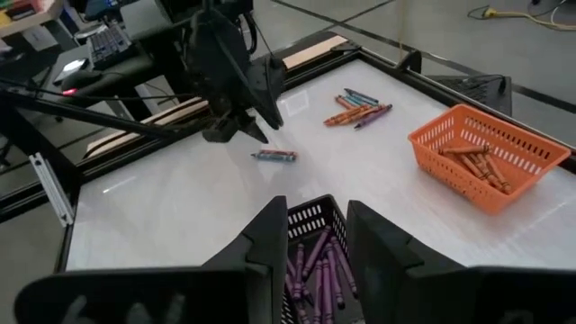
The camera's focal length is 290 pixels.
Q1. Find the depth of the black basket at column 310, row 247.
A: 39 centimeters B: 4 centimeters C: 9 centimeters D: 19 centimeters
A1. A

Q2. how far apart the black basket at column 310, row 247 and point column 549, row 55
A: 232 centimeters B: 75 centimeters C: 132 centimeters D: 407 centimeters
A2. A

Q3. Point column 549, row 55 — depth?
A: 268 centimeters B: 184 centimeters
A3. B

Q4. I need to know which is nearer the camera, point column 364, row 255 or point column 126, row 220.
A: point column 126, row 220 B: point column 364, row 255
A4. B

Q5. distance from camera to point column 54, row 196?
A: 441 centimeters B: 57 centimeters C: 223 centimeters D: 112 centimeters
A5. B

